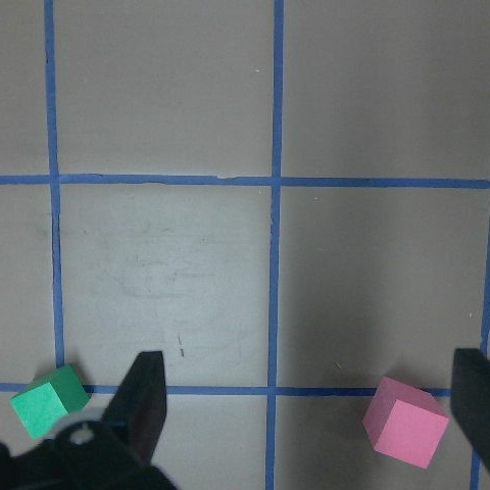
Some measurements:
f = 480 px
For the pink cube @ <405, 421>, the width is 8.1 centimeters.
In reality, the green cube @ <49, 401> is 4.7 centimeters wide.
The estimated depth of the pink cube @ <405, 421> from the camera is 48.0 centimeters.
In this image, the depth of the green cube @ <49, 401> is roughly 48.4 centimeters.
